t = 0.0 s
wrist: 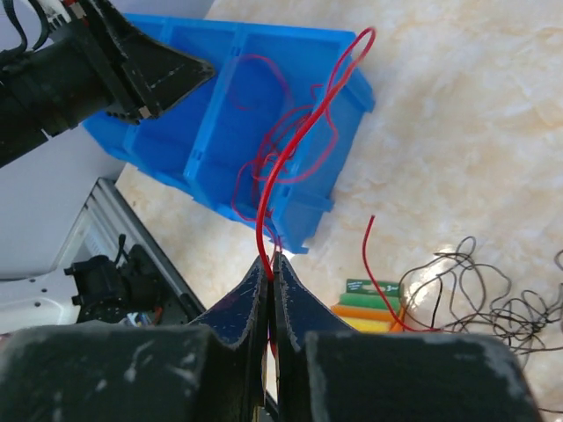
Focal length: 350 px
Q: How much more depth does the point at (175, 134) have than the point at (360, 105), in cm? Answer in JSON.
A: {"result_cm": 14.4}
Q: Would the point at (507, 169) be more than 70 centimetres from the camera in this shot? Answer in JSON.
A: {"result": false}
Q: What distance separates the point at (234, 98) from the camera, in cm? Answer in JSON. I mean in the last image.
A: {"result_cm": 43.3}
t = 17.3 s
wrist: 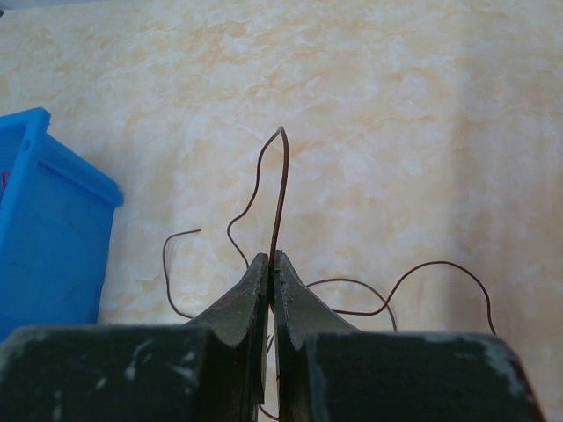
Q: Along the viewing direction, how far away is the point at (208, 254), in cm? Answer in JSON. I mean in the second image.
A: {"result_cm": 31.6}
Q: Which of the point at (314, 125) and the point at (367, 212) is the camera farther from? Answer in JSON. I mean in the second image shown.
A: {"result": "point at (314, 125)"}
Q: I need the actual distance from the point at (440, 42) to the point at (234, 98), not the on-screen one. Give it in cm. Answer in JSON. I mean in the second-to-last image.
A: {"result_cm": 25.4}
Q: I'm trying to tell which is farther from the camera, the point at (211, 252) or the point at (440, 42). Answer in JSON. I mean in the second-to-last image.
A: {"result": "point at (211, 252)"}
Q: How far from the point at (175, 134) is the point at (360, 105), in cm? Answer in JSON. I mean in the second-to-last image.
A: {"result_cm": 30.6}
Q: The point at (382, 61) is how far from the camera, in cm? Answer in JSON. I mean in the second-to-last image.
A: {"result_cm": 43.7}
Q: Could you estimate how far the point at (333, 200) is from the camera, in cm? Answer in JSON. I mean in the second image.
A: {"result_cm": 30.5}
